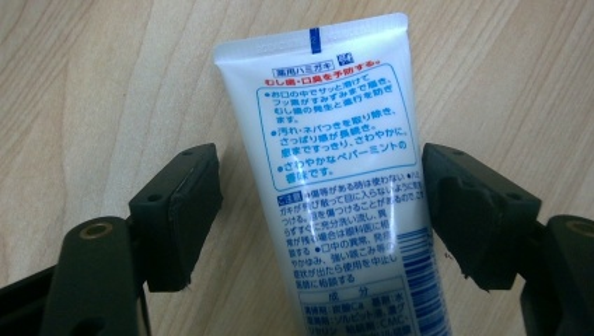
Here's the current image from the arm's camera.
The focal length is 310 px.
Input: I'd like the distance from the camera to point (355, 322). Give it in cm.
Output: 7.5 centimetres
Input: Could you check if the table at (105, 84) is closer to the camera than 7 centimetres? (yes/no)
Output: no
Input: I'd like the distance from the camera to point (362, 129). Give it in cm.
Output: 8.1 centimetres
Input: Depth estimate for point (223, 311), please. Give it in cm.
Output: 10.4 centimetres
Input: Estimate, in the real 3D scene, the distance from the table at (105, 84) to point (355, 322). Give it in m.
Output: 0.108 metres
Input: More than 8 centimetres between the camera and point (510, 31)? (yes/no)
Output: yes
